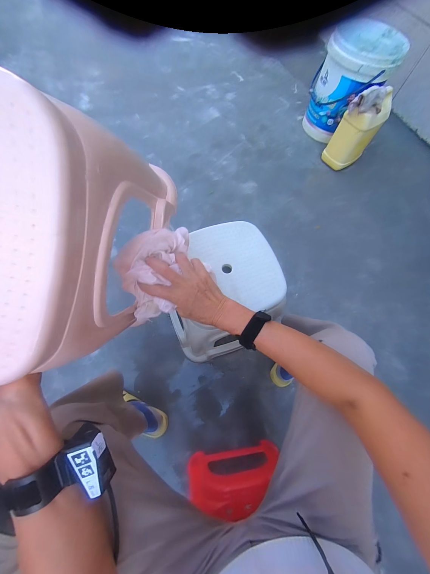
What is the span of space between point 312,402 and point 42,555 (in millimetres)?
356

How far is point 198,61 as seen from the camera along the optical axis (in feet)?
4.19

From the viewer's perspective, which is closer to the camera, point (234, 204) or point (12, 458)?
point (12, 458)

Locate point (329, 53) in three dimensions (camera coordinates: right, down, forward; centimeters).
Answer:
(47.0, -95.5, 91.8)

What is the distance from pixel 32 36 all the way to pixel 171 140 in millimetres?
1201

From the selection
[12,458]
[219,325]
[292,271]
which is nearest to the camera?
[12,458]

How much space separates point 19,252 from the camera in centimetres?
17.2

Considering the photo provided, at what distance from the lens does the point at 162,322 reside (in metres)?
0.77

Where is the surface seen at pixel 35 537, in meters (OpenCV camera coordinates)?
(-0.173, 0.242, 0.216)

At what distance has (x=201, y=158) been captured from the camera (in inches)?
41.55

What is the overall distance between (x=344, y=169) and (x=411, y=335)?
2.562ft

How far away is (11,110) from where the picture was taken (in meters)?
0.15

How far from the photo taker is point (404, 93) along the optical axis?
1162 millimetres

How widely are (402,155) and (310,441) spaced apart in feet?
4.28

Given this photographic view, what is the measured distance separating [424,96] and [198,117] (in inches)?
44.16

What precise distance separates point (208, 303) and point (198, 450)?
53.0 cm

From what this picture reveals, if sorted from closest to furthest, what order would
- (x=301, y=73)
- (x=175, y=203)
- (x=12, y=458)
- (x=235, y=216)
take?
(x=12, y=458) < (x=175, y=203) < (x=235, y=216) < (x=301, y=73)

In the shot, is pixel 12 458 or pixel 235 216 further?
pixel 235 216

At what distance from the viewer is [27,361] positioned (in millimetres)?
188

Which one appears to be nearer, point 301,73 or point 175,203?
point 175,203

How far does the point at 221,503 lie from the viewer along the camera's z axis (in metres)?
0.46

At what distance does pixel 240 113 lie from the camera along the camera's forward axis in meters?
1.19

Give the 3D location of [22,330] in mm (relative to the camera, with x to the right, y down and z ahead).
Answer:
(-156, 35, 181)
